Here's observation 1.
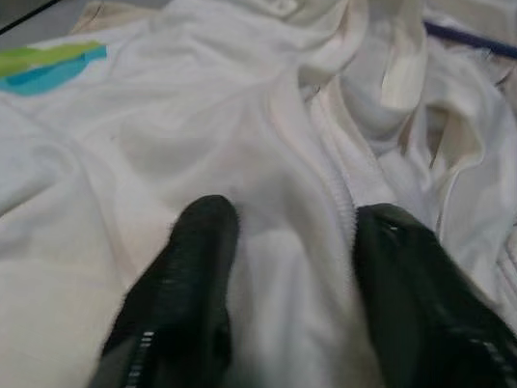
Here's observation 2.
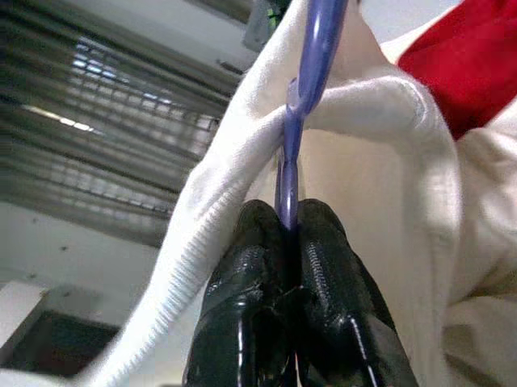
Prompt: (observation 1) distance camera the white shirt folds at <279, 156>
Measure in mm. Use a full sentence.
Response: The white shirt folds at <279, 156> have a depth from the camera of 101 millimeters.

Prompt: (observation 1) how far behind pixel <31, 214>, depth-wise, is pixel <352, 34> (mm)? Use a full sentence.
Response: Pixel <352, 34> is more remote from the camera than pixel <31, 214> by 70 millimeters.

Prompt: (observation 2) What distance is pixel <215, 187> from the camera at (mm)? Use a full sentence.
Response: The estimated depth of pixel <215, 187> from the camera is 80 millimeters.

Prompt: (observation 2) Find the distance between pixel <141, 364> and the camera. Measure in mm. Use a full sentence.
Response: The camera sees pixel <141, 364> at a depth of 79 millimeters.

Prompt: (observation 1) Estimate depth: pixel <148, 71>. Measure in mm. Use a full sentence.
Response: The photo places pixel <148, 71> at a depth of 172 millimeters.

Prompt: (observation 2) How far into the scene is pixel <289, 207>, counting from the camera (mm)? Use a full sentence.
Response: From the look of it, pixel <289, 207> is 81 millimeters from the camera.

